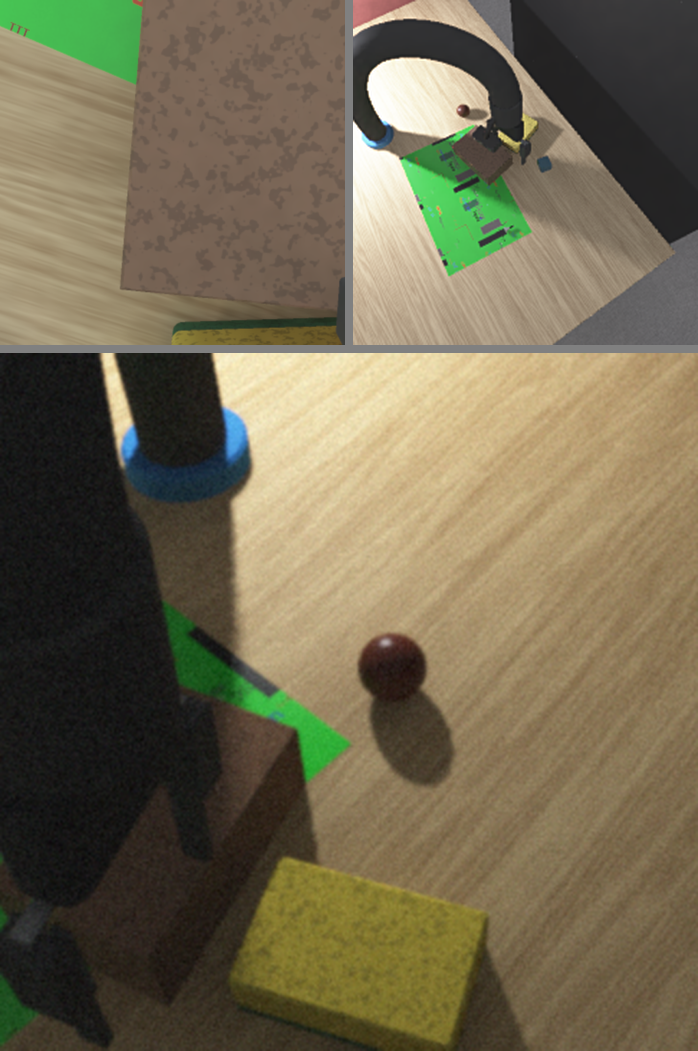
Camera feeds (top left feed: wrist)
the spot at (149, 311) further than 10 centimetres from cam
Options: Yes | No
Yes

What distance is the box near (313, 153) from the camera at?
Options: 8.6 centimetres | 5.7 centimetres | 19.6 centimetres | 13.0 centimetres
13.0 centimetres

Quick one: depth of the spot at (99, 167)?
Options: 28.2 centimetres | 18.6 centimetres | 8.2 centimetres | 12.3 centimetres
18.6 centimetres

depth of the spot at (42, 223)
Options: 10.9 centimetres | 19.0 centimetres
19.0 centimetres

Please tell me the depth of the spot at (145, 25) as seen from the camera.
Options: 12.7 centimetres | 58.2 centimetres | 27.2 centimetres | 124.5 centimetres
12.7 centimetres

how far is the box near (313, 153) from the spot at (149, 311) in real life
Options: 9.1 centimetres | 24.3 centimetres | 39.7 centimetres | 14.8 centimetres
9.1 centimetres

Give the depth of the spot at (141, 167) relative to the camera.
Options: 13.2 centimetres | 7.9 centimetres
13.2 centimetres

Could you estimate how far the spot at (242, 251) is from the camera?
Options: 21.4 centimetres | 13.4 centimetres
13.4 centimetres

